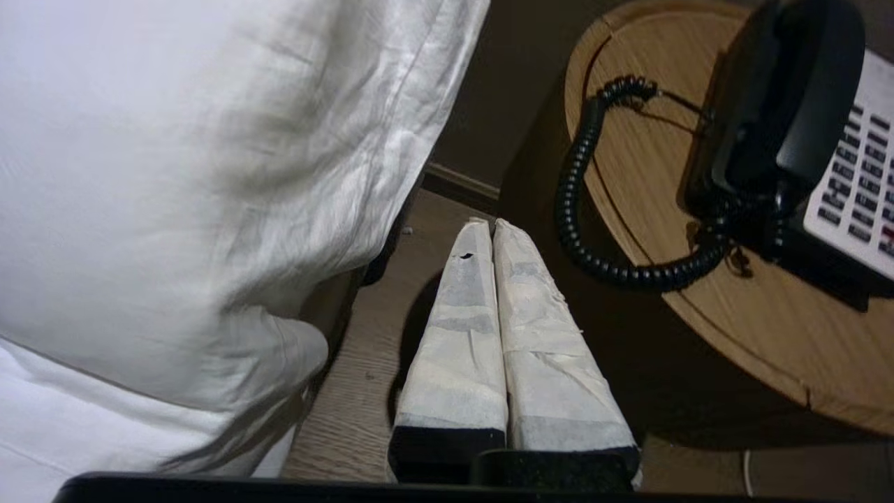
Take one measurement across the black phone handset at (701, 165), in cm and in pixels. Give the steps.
Actual span ≈ 21.4 cm
Endpoints: (559, 238), (856, 87)
Span in the image = √((856 − 559)² + (238 − 87)²) = 333 px
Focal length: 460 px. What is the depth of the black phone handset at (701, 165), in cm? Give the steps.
Depth = focal length × actual span / span in the image = 460 × 21.4 / 333 = 29.6 cm
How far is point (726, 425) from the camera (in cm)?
32.3
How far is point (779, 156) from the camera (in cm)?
27.2
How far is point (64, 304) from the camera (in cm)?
16.9
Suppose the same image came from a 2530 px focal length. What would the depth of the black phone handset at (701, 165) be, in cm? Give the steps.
Depth = focal length × actual span / span in the image = 2530 × 21.4 / 333 = 162.6 cm
